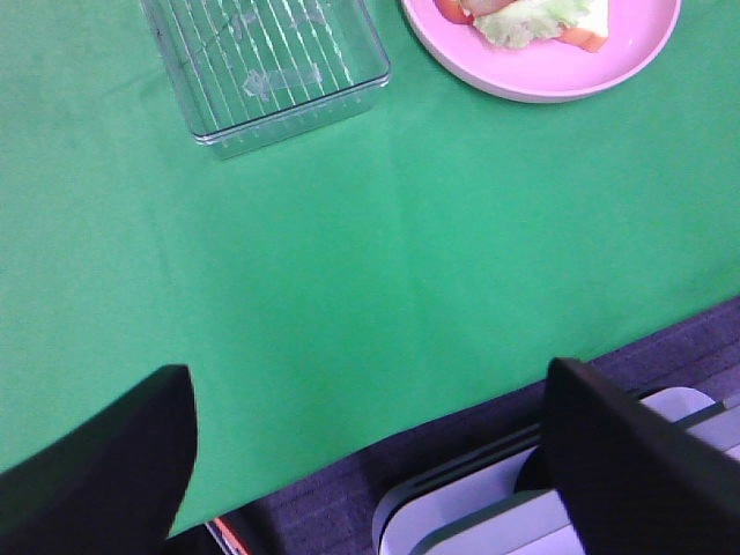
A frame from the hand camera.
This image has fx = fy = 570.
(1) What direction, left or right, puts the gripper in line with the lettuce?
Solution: right
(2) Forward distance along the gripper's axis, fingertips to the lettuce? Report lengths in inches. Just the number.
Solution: 13.3
